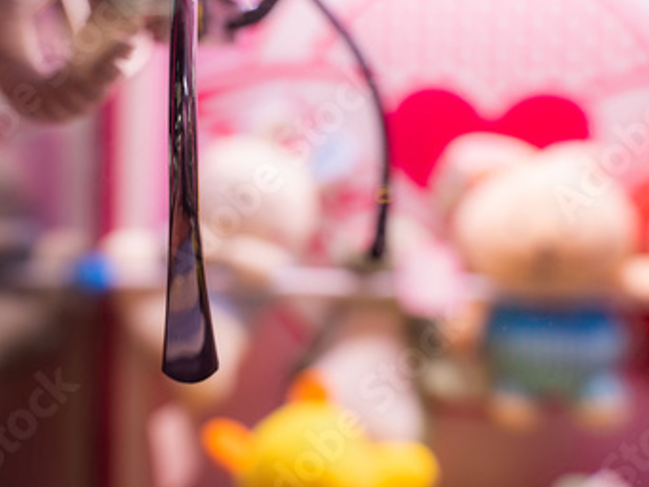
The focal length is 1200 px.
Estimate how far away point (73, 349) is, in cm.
111.5
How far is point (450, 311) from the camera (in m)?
1.03
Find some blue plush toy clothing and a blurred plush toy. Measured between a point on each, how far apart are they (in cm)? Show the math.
Blue plush toy clothing: pixel (556, 350), depth: about 98.8 cm
Blurred plush toy: pixel (543, 271), depth: about 98.5 cm
Gap across the image: about 6.7 cm
Depth gap = 98.8 - 98.5 = 0.3 cm
Distance = sqrt(gap across the image^2 + depth gap^2) = sqrt(6.7^2 + 0.3^2) = 6.7 cm
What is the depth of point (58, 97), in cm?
90.6
